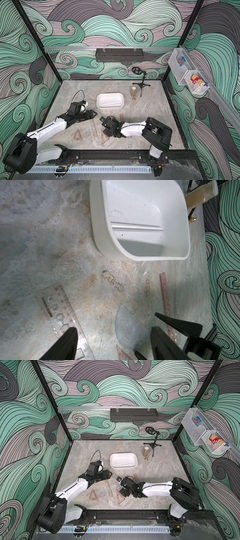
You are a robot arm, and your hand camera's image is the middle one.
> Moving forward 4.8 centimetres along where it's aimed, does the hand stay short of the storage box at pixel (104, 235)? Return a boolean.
true
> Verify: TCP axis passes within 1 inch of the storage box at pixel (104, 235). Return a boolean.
false
